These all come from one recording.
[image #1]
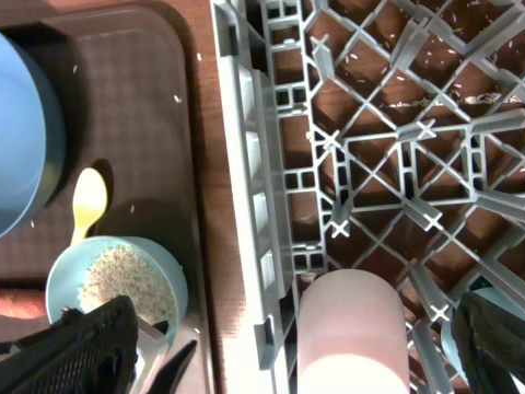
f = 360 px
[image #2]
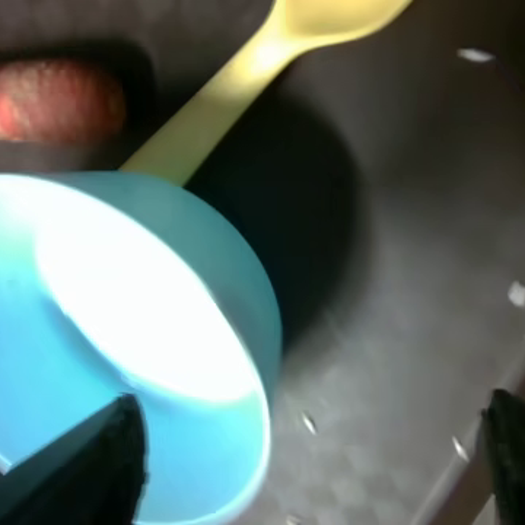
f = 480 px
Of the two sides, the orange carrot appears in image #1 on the left.
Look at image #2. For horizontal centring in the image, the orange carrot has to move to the right.
